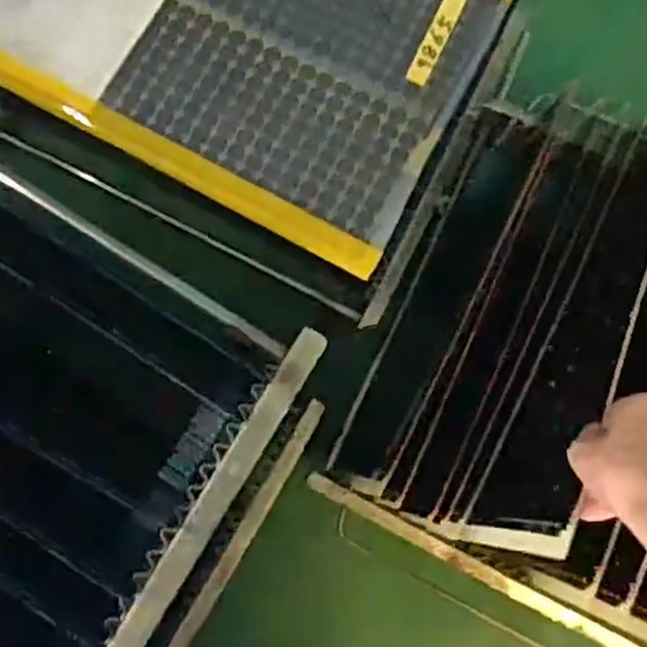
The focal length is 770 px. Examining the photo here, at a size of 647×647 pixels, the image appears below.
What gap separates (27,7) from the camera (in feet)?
2.506

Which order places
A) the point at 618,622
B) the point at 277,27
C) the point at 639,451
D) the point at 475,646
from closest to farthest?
1. the point at 639,451
2. the point at 618,622
3. the point at 277,27
4. the point at 475,646

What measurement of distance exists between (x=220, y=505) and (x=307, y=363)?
9.6 cm

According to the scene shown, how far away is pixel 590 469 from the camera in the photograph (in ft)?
1.705

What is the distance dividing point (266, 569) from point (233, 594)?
0.060 metres

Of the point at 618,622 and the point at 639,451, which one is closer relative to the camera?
the point at 639,451

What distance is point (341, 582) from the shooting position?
111.4 centimetres

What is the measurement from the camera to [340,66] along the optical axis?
2.550 ft

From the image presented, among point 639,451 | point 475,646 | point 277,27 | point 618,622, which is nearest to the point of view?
point 639,451

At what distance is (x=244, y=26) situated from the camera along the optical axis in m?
0.782

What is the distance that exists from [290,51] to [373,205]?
0.619 ft

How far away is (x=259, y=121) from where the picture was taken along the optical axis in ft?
2.473

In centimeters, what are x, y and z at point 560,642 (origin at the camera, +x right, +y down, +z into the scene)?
(23.3, 31.6, 83.5)

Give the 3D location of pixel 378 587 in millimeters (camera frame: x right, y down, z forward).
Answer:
(71, 359, 1109)

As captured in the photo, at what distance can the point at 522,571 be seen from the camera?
0.809 m

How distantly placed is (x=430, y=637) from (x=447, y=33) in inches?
30.66

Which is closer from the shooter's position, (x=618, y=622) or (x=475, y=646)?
(x=618, y=622)

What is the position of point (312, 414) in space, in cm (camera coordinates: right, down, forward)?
(-1.3, 9.3, 82.0)

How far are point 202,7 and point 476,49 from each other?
0.290 meters

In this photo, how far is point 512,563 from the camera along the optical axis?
81.2 centimetres

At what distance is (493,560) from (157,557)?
0.474m

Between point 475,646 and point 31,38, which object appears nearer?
point 31,38

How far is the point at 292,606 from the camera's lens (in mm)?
1123
